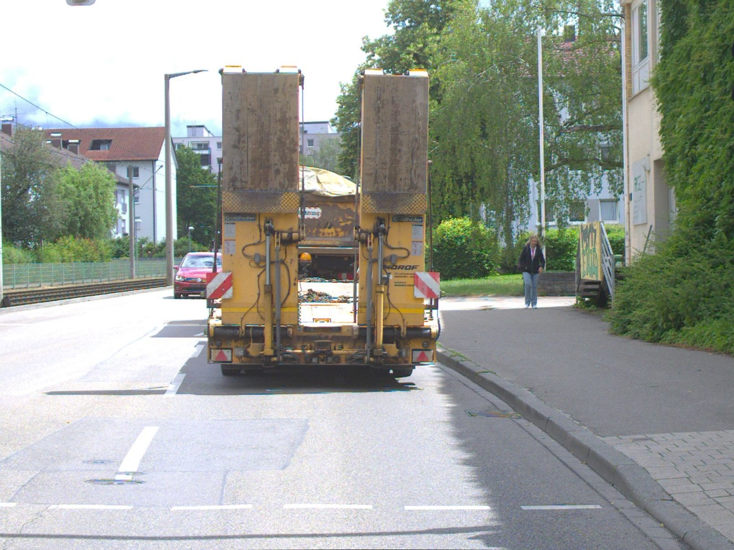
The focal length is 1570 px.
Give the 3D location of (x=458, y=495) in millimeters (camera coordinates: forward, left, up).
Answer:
(10206, -590, -1423)

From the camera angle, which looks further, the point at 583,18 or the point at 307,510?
the point at 583,18

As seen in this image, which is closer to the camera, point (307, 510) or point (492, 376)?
point (307, 510)

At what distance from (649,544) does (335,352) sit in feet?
28.8

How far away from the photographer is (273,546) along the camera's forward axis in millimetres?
8391

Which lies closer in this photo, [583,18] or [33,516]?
[33,516]

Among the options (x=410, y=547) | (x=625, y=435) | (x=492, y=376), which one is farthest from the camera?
(x=492, y=376)

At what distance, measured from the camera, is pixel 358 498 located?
33.3 ft

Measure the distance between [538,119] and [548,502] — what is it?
42210mm

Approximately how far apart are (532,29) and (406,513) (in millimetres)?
41310

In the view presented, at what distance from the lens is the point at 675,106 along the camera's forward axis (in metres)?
30.6

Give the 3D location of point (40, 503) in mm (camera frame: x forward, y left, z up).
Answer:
(9822, 2041, -1415)

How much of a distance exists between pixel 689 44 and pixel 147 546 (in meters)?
23.5

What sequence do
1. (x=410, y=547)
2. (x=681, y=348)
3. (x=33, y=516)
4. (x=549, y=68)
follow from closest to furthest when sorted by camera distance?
(x=410, y=547) → (x=33, y=516) → (x=681, y=348) → (x=549, y=68)

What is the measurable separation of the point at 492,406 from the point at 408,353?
1.32 meters

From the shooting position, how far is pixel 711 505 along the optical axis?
9405mm

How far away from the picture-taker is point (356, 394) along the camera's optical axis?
1749cm

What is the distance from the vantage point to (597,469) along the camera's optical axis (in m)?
11.3

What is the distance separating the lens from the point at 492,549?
845cm

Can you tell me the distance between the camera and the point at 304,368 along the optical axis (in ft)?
55.6

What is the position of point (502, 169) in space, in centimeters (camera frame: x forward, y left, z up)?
(4973, -428, 332)

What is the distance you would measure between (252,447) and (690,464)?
3.61 m

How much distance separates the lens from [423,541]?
8617mm
